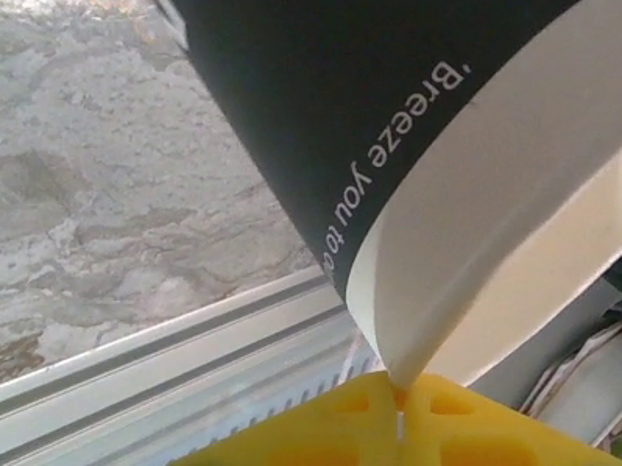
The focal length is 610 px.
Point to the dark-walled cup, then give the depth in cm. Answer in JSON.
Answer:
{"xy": [351, 39], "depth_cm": 8.4}

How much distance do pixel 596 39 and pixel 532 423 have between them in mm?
47

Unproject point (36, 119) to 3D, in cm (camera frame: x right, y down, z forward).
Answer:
(-6.6, -2.8, 15.6)

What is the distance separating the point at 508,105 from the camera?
7.0 centimetres

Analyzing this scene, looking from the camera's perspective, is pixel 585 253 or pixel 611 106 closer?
pixel 611 106

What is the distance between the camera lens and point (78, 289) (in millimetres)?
202

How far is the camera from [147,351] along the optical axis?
0.805 feet

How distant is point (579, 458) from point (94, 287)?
6.75 inches

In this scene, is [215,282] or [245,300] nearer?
[215,282]

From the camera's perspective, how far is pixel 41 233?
7.09 inches

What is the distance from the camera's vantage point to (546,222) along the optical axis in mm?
66

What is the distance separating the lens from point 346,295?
0.304 feet

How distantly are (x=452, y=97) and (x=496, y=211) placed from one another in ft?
0.05

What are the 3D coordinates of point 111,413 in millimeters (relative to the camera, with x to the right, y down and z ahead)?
(-77, 71, 258)

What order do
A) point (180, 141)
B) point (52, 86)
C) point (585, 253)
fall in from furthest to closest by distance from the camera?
point (180, 141) > point (52, 86) > point (585, 253)

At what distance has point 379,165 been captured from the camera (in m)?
0.08

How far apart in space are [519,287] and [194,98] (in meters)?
0.10

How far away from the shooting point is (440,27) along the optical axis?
0.08m
